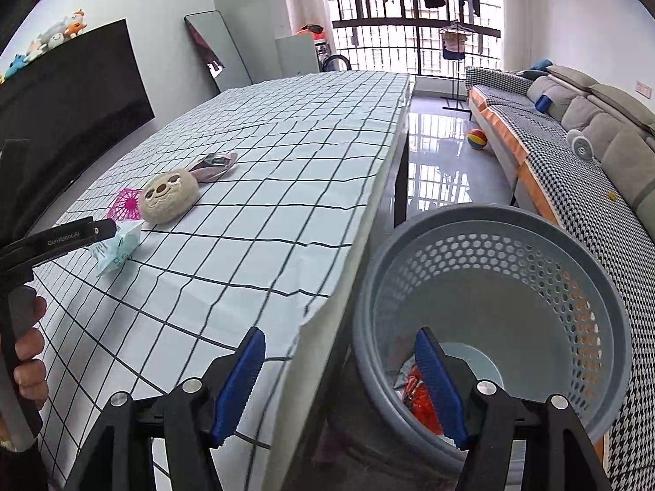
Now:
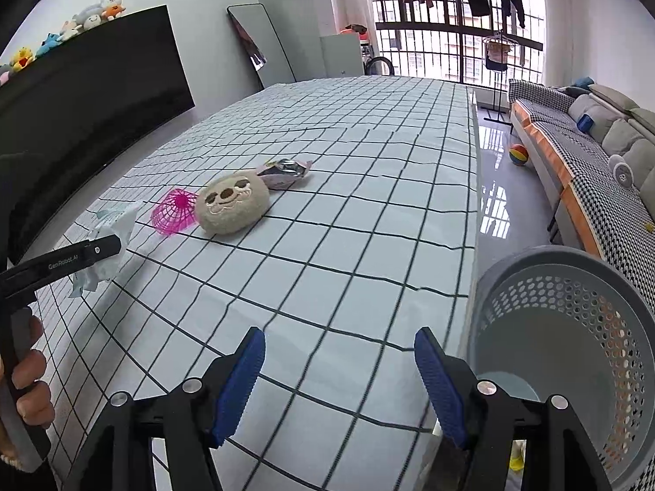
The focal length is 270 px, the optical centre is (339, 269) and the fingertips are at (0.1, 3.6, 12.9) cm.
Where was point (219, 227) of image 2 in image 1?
[156, 217]
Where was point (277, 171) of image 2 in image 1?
[206, 165]
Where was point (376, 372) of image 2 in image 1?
[261, 314]
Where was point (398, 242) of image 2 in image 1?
[298, 209]
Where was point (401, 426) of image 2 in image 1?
[272, 358]
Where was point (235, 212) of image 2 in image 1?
[168, 203]
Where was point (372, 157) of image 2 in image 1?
[293, 144]
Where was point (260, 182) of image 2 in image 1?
[190, 177]
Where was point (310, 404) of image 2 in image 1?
[211, 348]
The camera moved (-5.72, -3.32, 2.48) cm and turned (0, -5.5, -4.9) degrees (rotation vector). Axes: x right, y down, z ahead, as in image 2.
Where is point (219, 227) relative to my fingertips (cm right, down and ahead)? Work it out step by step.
Same point in image 1: (156, 217)
Lens distortion: too large to triangulate
Depth by eye ≈ 23.0 cm
Right of the camera ≈ -11.1 cm
Down from the camera ≈ -4.0 cm
Offset = (right, down, depth) − fingertips = (-11.1, -4.0, 23.0) − (0.1, 3.6, 12.9) = (-11.2, -7.6, 10.1) cm
If I closed now, would that point be between the fingertips? no
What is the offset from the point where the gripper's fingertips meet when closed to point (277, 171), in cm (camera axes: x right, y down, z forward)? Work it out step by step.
Same point in image 1: (206, 165)
Lens distortion: too large to triangulate
Depth by eye ≈ 27.1 cm
Right of the camera ≈ -6.7 cm
Down from the camera ≈ -10.6 cm
Offset = (right, down, depth) − fingertips = (-6.7, -10.6, 27.1) − (0.1, 3.6, 12.9) = (-6.8, -14.2, 14.2) cm
If I closed now, would that point be between the fingertips? no
